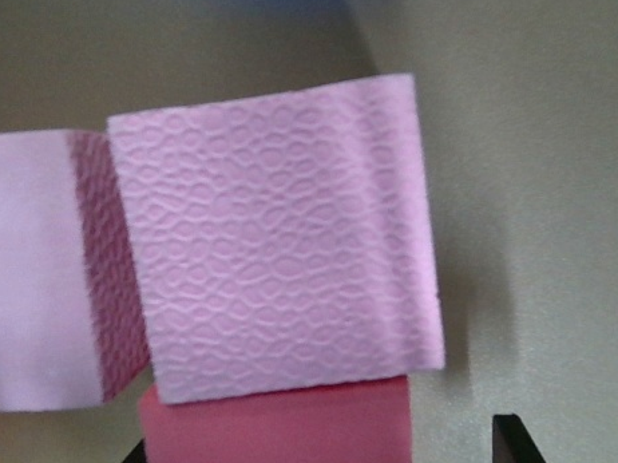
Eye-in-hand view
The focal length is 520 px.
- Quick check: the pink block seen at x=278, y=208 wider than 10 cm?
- No.
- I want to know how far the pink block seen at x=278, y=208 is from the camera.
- 10.2 cm.
